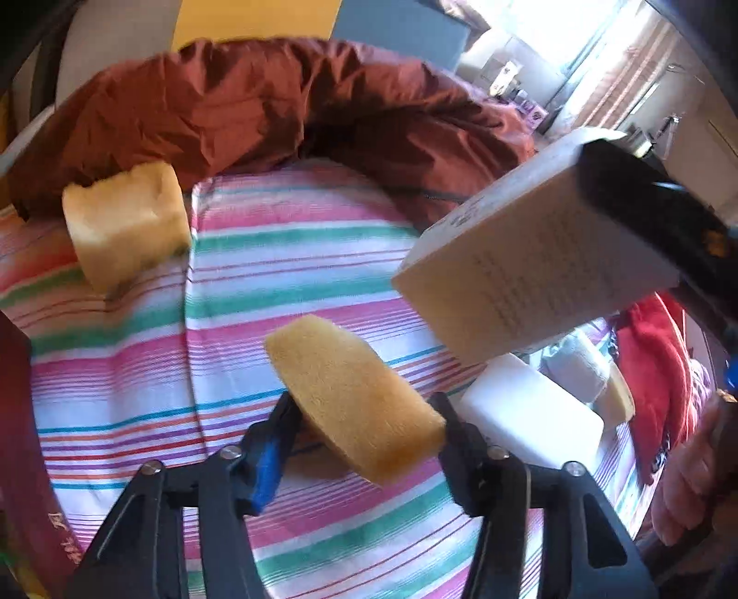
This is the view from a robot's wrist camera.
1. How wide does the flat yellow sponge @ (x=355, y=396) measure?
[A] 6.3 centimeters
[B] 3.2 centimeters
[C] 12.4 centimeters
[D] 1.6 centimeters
B
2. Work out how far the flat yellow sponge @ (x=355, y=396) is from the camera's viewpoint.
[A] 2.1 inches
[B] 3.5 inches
B
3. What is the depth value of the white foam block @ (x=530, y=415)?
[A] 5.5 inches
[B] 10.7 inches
A
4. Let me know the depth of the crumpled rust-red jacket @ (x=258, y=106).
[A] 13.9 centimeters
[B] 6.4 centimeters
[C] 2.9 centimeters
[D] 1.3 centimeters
A
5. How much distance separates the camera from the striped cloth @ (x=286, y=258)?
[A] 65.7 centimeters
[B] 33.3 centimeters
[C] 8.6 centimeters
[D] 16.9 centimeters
D
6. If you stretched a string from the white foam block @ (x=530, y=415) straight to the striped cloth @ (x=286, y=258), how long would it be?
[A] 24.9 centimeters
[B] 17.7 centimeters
B
